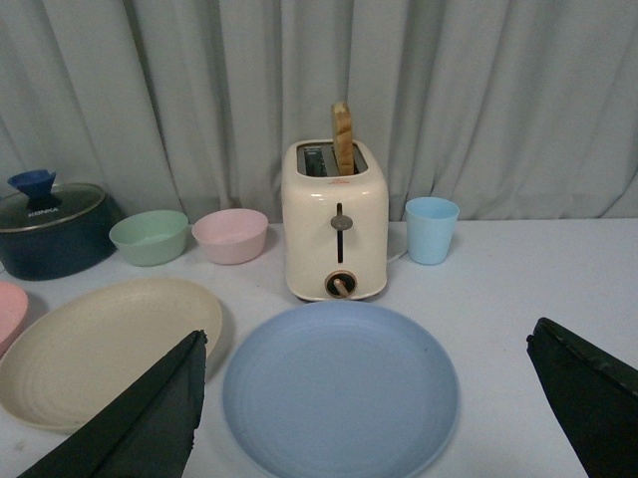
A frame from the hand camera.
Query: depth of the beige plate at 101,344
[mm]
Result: Approx. 464 millimetres.
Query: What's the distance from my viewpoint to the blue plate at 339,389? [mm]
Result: Approx. 399 millimetres.
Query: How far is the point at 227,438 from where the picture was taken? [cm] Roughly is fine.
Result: Approx. 36 centimetres.
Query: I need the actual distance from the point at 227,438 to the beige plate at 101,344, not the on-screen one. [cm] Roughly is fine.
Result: Approx. 21 centimetres.
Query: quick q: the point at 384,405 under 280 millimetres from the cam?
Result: Nope.
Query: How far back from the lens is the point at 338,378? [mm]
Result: Approx. 411 millimetres.
